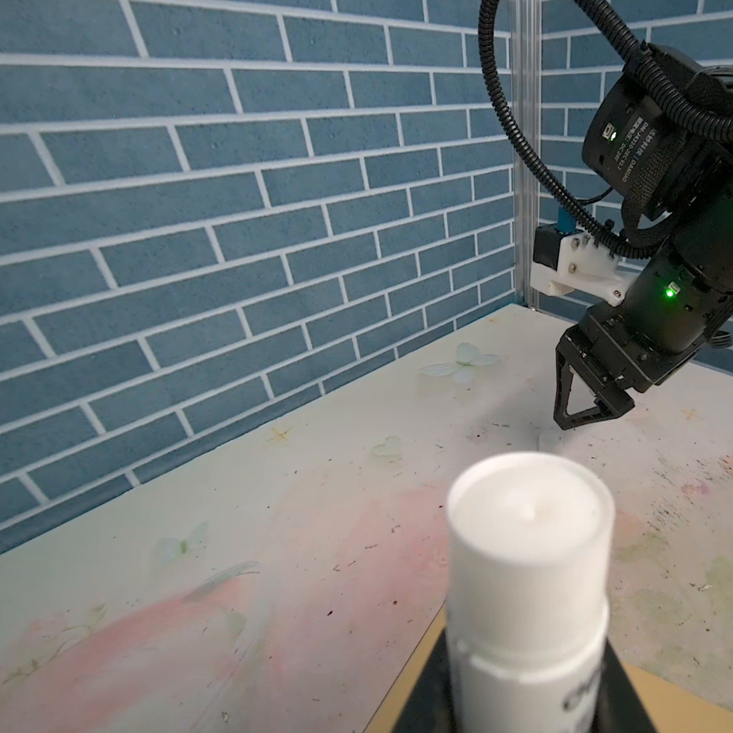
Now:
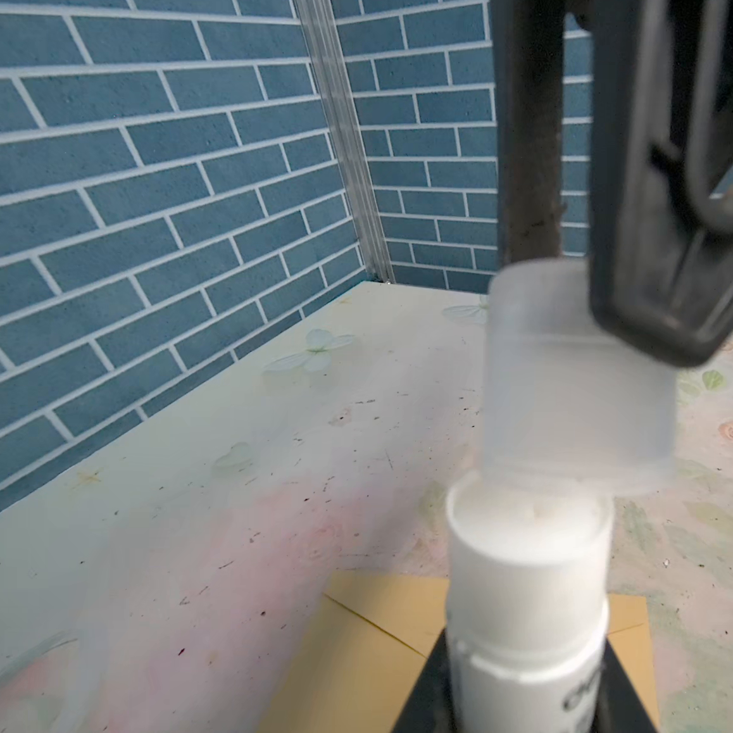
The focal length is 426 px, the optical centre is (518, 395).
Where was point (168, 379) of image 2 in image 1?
[344, 363]
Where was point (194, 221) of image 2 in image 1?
[393, 237]
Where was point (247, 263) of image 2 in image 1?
[423, 275]
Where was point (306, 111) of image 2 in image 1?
[497, 149]
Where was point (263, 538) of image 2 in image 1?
[402, 532]
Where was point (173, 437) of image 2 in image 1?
[343, 416]
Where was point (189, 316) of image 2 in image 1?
[372, 314]
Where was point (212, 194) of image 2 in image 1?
[411, 215]
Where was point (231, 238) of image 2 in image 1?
[416, 253]
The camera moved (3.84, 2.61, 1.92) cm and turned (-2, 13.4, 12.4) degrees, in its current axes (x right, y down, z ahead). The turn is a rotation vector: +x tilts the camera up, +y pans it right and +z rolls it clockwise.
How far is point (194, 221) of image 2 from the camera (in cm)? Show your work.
In image 1: (393, 237)
Lens distortion: small, but non-square pixels can throw off triangulation
Depth ≈ 51.2 cm
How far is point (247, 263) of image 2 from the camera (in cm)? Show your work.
In image 1: (423, 275)
Lens distortion: small, but non-square pixels can throw off triangulation
Depth ≈ 58.1 cm
